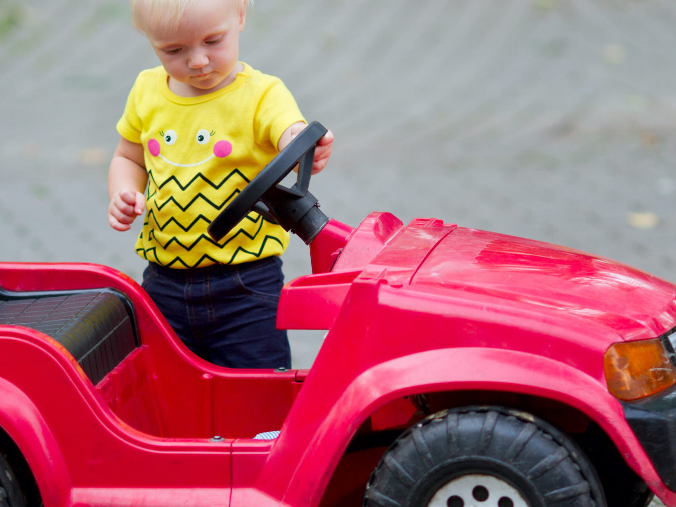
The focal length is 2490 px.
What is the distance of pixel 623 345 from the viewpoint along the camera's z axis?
4.79m

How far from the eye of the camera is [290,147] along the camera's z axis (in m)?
5.32

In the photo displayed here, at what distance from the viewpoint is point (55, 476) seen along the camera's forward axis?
5006mm

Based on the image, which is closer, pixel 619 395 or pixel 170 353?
pixel 619 395

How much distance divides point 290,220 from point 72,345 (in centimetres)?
60

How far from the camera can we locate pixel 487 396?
16.5ft

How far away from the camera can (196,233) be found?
19.6 feet

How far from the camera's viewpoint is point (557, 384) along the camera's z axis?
4710 millimetres

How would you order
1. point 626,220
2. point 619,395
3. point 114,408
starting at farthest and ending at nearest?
point 626,220 → point 114,408 → point 619,395

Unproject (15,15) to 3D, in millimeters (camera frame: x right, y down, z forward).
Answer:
(-2628, -1943, 20248)

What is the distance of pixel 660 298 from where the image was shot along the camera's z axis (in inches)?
206

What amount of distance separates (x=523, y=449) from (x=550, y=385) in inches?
5.3

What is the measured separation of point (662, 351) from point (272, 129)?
50.7 inches

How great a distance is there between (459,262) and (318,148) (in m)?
0.55

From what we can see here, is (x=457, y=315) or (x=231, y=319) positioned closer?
(x=457, y=315)

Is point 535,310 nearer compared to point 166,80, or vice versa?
point 535,310

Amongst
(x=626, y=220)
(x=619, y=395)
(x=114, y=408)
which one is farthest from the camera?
(x=626, y=220)

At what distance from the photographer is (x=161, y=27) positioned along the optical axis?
5520 millimetres

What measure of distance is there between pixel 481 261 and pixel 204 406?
1152mm

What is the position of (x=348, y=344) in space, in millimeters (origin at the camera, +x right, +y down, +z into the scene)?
(21, 180, 4928)

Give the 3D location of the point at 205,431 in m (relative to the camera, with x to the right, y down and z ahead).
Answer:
(-0.33, 0.44, 6.22)

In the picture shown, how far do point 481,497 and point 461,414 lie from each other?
16 cm

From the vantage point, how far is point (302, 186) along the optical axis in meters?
5.49
